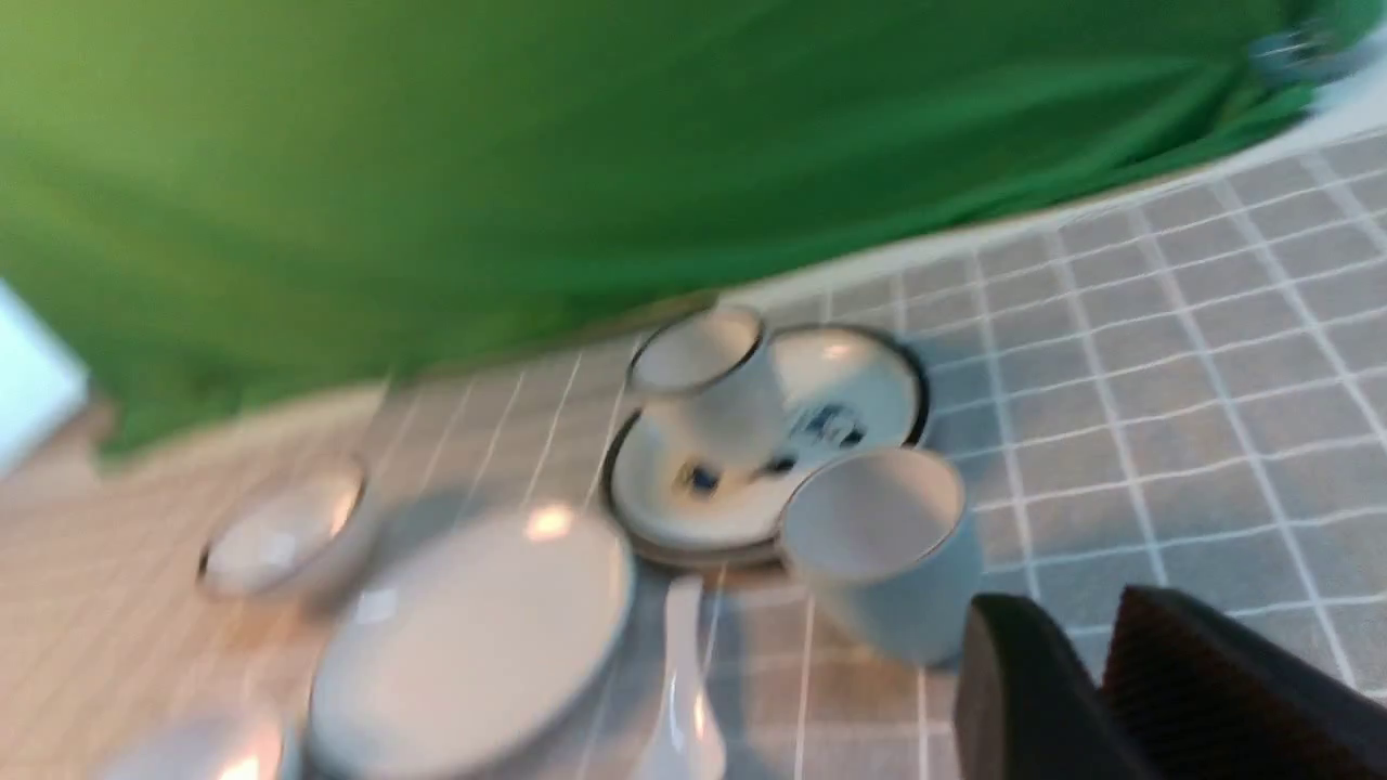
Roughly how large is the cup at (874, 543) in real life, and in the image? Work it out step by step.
Real span ≈ 8.2 cm
Edges: (782, 516), (981, 576)
Span in pixels = √((981 − 782)² + (576 − 516)²) = 208 px
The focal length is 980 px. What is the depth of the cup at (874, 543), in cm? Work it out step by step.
Distance from the camera = focal length × real span ÷ span in pixels = 980 × 8.2 ÷ 208 = 38.6 cm
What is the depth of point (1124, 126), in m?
0.62
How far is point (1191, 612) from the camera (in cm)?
10.4
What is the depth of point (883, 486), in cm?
40.5
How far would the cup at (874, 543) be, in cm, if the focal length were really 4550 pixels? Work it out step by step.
Distance from the camera = focal length × real span ÷ span in pixels = 4550 × 8.2 ÷ 208 = 179.4 cm
